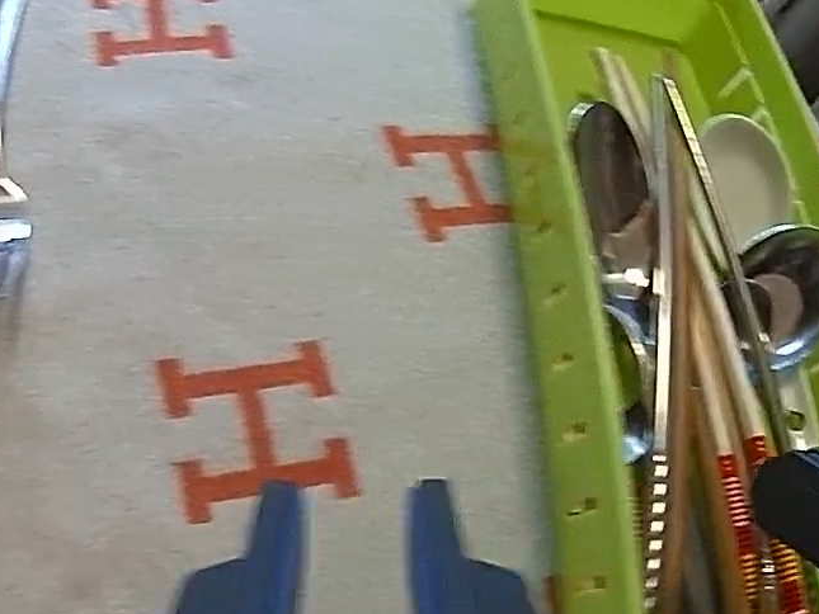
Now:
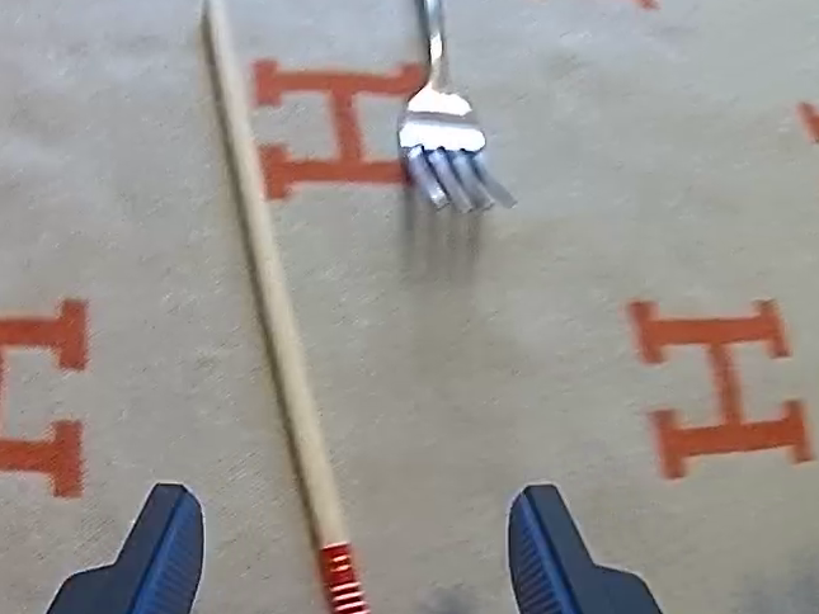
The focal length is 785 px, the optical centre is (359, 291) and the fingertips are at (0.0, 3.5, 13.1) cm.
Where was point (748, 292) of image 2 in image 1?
[289, 335]
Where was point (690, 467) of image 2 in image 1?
[215, 511]
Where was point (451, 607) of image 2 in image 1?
out of view
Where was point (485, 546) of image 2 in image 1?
[27, 589]
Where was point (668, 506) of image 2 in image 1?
[192, 549]
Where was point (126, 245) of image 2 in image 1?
out of view
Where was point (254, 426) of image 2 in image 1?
out of view
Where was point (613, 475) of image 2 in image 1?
[135, 524]
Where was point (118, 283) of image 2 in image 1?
out of view
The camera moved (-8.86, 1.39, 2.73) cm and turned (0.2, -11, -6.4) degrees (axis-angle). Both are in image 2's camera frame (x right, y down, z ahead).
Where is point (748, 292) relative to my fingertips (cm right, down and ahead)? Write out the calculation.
In image 1: (289, 335)
Lens distortion: too large to triangulate
Estimated depth ≈ 20.4 cm
Right of the camera ≈ 11.1 cm
Down from the camera ≈ 0.0 cm
Offset = (right, down, depth) − fingertips = (11.1, 0.0, 20.4) − (0.0, 3.5, 13.1) = (11.1, -3.5, 7.3) cm
Between the fingers? no
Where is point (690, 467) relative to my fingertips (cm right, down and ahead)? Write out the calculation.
In image 1: (215, 511)
Lens distortion: too large to triangulate
Estimated depth ≈ 18.1 cm
Right of the camera ≈ 8.3 cm
Down from the camera ≈ 4.4 cm
Offset = (right, down, depth) − fingertips = (8.3, 4.4, 18.1) − (0.0, 3.5, 13.1) = (8.3, 0.9, 5.0) cm
Between the fingers? no
